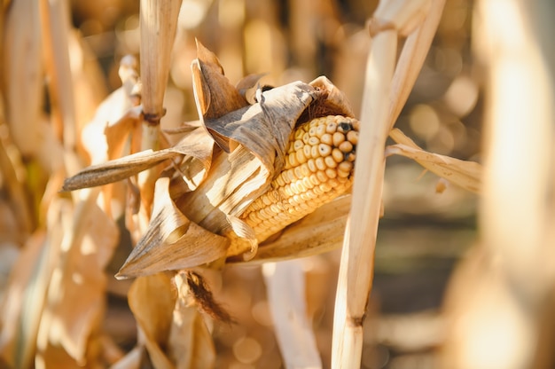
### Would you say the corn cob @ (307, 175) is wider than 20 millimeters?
Yes

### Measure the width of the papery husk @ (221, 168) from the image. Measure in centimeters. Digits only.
8.1

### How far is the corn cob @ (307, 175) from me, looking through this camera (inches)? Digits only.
20.4

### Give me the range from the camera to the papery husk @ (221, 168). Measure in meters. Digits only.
0.563

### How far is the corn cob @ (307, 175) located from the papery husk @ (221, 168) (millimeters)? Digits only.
70

